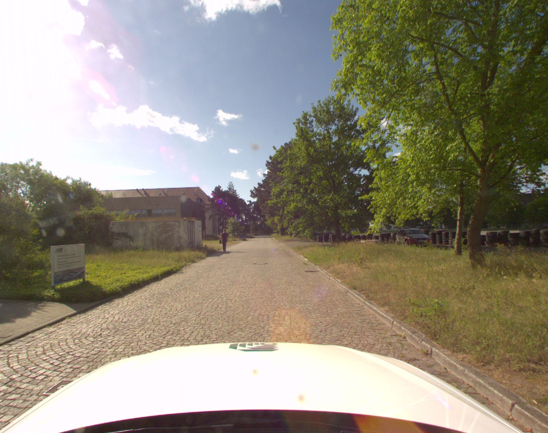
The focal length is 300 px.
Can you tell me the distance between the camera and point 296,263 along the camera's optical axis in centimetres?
1469

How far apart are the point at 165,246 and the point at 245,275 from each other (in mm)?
12235

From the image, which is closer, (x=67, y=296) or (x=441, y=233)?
(x=67, y=296)

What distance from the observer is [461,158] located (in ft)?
35.0

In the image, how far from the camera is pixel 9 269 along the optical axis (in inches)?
316

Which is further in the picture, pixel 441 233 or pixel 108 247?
pixel 441 233

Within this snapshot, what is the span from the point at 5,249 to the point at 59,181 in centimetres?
1670

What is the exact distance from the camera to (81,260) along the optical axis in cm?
802

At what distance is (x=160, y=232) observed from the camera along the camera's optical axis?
21.3m

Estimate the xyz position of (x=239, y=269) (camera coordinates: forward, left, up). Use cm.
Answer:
(1243, 153, -223)

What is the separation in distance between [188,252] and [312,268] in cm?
871

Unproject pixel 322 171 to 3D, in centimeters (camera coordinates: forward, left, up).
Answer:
(2285, -348, 327)

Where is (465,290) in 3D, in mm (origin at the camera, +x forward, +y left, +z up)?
(5918, -3612, -1406)

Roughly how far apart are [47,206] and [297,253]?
1808cm

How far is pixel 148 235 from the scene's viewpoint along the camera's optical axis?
2131cm

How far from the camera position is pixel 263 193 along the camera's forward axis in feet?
156

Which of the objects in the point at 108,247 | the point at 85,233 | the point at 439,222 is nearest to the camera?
the point at 439,222

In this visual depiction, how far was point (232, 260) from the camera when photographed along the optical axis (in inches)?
629

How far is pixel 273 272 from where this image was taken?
11435 mm

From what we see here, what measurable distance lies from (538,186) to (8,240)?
1662 cm

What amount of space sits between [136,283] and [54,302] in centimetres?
252

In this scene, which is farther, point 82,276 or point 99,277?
point 99,277

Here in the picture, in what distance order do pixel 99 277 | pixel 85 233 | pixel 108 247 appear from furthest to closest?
1. pixel 85 233
2. pixel 108 247
3. pixel 99 277
